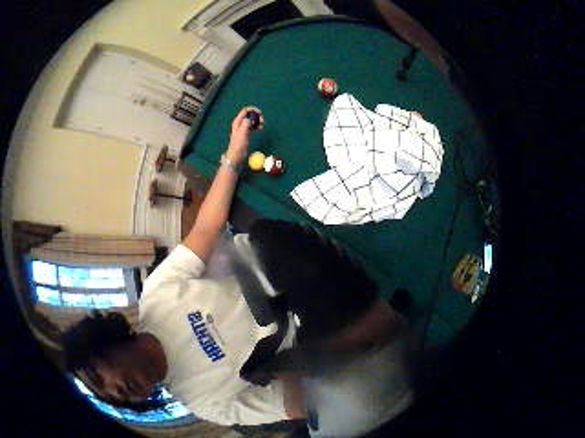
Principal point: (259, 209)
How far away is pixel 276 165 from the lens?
1.213 ft

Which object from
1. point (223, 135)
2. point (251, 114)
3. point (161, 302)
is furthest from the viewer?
point (223, 135)

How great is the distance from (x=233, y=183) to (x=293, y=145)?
0.688ft

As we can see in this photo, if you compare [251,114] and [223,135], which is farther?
[223,135]

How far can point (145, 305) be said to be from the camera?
23.5 centimetres

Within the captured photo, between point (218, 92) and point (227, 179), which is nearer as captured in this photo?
point (227, 179)

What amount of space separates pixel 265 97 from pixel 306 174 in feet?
1.21

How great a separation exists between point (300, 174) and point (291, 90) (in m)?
0.33

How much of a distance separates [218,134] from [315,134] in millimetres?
454

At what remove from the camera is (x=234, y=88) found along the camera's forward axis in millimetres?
576

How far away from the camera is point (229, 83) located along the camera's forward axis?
611 millimetres

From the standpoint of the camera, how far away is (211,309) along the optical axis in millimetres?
276

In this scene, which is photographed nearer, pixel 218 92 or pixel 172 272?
pixel 172 272

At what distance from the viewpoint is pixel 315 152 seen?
344 millimetres

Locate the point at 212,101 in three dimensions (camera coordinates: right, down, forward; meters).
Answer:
(-0.262, -0.613, 0.651)

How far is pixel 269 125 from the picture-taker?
0.44 metres

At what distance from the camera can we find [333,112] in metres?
0.29

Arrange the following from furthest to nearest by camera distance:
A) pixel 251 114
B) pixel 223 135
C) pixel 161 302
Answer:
pixel 223 135 → pixel 251 114 → pixel 161 302

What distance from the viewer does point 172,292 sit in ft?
0.93

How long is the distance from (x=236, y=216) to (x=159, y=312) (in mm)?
349

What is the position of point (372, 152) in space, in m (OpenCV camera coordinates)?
(0.239, -0.122, 0.238)

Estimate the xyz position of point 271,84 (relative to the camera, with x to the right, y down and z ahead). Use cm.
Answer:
(4.7, -49.8, 44.4)

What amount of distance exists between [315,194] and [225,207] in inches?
10.03
